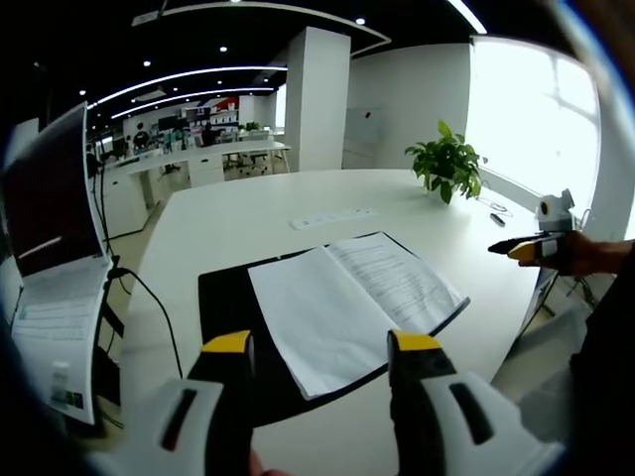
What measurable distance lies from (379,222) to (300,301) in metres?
0.39

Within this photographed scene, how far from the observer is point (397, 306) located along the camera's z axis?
337 mm

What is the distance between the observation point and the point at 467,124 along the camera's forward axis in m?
1.76

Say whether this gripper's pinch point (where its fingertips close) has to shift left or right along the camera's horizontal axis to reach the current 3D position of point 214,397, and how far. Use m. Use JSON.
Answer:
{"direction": "left", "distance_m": 0.042}

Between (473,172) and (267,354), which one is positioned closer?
(267,354)

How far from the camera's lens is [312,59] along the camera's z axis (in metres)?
2.05

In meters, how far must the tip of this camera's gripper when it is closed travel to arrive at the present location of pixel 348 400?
0.18

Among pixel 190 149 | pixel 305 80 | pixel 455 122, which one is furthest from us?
pixel 190 149

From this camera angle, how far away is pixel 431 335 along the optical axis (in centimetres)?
28.9

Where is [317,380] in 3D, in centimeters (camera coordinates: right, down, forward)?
(-0.4, 18.8, 23.0)

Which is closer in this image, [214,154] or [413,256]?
[413,256]

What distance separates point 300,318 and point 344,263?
6.53 inches

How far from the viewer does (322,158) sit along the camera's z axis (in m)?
2.96

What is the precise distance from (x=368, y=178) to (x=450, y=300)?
905mm

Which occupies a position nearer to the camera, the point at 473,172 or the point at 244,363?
the point at 244,363

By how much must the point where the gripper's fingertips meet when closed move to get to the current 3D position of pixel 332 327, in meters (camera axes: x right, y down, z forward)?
(0.016, 0.082, 0.191)

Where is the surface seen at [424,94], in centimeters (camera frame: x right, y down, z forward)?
(141.3, -195.0, 209.0)

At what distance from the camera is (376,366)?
0.807ft

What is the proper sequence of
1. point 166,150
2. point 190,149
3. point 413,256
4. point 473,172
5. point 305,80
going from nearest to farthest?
point 413,256 → point 473,172 → point 305,80 → point 190,149 → point 166,150

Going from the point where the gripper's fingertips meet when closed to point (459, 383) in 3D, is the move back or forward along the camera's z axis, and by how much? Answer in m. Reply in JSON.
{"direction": "back", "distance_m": 0.067}

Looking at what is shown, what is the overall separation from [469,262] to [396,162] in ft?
9.04

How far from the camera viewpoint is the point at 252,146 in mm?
2367

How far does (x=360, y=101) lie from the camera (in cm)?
307.5

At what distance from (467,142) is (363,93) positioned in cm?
204.2

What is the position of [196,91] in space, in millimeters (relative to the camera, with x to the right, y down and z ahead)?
(-3705, -4400, 4308)

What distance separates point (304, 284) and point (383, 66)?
3.67 m

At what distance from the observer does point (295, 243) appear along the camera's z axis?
51.3 cm
